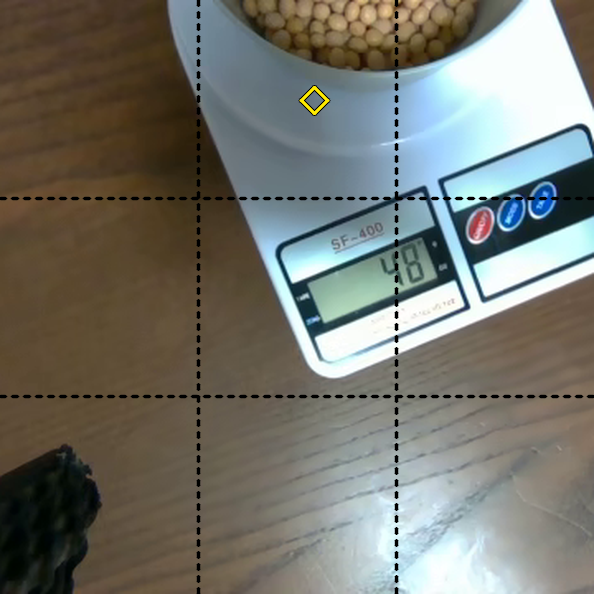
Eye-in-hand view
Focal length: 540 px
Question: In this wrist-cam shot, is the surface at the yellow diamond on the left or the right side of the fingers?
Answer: left

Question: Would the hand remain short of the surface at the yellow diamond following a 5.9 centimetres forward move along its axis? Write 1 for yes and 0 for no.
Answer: 1

